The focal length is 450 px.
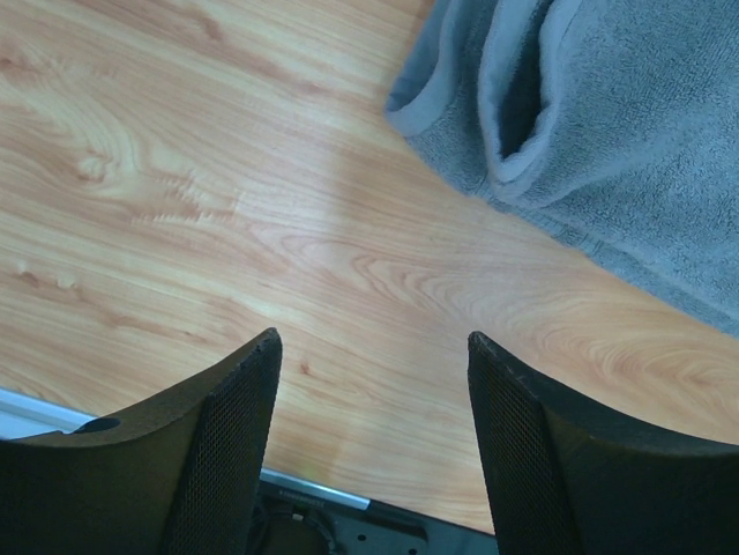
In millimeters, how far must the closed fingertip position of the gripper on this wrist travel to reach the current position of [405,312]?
129

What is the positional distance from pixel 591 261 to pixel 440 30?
0.153 m

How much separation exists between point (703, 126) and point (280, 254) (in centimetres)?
23.5

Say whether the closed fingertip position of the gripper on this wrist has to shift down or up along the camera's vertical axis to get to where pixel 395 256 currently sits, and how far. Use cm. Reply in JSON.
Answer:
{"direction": "up", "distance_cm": 3.5}

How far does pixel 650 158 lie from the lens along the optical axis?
0.755 ft

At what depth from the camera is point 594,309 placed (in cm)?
27.4

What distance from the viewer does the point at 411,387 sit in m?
0.296

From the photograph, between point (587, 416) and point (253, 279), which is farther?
point (253, 279)

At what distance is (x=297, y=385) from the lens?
0.296 meters

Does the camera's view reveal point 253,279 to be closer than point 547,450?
No

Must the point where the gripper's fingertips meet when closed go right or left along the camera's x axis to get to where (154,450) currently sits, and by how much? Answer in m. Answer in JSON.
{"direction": "left", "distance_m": 0.031}

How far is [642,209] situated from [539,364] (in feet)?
0.363

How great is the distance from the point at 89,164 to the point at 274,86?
113mm

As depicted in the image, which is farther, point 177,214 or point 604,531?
point 177,214

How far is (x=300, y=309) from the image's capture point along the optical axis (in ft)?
0.908

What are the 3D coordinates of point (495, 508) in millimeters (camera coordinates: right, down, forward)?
(30, 57, 112)

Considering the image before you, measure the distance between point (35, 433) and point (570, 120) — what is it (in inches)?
15.44

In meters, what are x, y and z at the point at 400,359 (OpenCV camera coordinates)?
(0.014, 0.050, 0.288)

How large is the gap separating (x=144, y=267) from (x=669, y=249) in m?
0.300

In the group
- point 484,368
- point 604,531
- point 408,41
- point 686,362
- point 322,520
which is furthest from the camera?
point 322,520

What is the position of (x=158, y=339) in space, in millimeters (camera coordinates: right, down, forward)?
(-139, 37, 285)

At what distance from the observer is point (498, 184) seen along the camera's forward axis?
0.233 meters

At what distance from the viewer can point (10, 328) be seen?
0.931 feet

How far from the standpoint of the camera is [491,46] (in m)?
0.208

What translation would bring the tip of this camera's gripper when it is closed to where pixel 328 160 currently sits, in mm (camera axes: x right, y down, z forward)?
(-25, -86, 96)

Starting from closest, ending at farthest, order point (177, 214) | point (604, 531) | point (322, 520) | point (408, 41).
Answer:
point (604, 531)
point (408, 41)
point (177, 214)
point (322, 520)

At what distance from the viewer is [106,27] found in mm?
224
